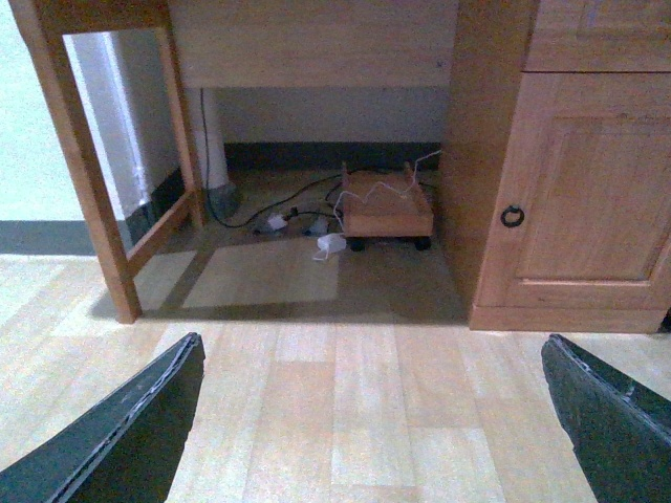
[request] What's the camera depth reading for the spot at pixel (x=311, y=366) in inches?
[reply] 32.8
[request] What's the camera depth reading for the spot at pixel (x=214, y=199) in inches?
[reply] 55.0
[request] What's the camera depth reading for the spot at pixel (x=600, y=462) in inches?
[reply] 3.2
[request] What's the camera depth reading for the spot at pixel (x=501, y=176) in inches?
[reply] 29.4
